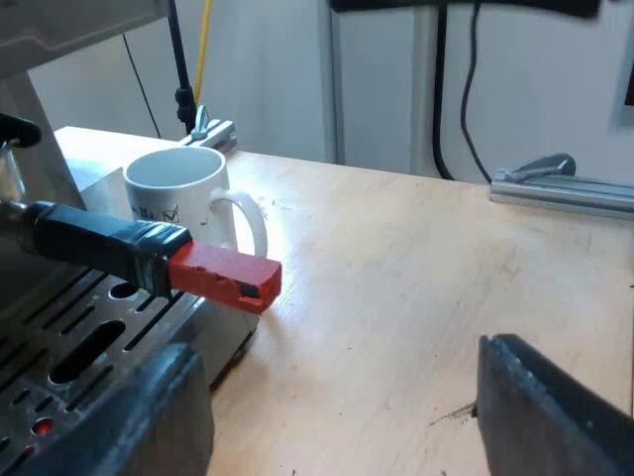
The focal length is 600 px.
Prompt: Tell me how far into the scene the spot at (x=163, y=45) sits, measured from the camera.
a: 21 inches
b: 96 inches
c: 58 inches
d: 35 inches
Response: c: 58 inches

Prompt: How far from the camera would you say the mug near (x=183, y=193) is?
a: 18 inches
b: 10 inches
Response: a: 18 inches

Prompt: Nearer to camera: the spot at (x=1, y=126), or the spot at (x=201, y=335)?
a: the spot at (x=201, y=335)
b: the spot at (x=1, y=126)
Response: b: the spot at (x=1, y=126)

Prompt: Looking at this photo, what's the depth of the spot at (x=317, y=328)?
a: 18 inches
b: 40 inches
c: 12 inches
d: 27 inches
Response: a: 18 inches

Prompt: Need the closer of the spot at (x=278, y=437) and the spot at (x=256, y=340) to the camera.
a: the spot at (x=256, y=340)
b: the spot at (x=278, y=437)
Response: b: the spot at (x=278, y=437)

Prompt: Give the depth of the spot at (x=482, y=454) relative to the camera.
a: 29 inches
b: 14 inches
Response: b: 14 inches

